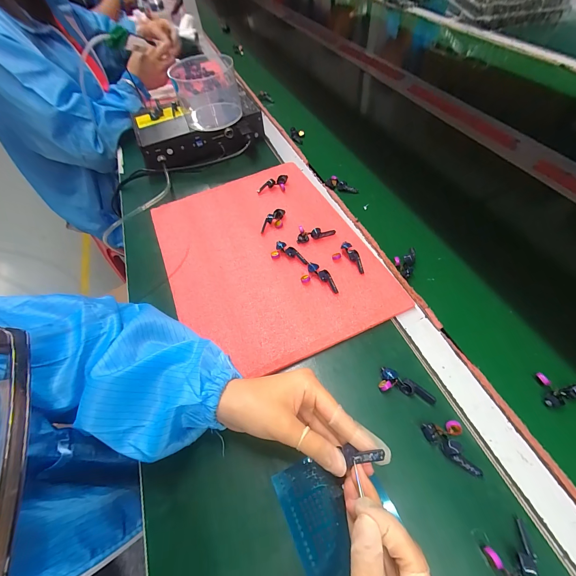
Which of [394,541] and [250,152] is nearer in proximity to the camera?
[394,541]

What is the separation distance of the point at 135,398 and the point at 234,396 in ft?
0.284

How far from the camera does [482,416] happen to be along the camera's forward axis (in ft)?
0.895

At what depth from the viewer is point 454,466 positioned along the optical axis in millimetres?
253

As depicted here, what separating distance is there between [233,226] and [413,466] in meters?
0.368

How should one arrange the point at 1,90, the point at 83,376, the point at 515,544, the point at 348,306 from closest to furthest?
the point at 515,544
the point at 83,376
the point at 348,306
the point at 1,90

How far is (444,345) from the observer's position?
0.315 metres

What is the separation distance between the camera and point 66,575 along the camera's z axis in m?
0.210

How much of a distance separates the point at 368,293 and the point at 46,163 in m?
0.783

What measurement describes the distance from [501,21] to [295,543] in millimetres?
1312

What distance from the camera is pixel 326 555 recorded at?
227 millimetres

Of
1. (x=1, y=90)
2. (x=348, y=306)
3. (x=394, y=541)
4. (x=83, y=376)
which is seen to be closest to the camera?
(x=394, y=541)

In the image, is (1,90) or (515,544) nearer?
(515,544)

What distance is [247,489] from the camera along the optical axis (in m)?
0.254

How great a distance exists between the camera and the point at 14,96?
533 mm

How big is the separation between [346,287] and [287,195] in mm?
203

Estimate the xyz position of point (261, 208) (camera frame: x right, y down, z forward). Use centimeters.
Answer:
(-4.2, -12.5, 45.3)

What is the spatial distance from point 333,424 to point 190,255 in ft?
0.988

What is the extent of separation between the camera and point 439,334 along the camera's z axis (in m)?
0.323

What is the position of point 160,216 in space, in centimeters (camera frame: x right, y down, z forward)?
(-20.8, -11.7, 47.1)

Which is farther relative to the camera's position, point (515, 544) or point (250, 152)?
point (250, 152)

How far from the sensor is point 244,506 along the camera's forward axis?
24.8cm

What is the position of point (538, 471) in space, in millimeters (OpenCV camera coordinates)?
(213, 156, 245)
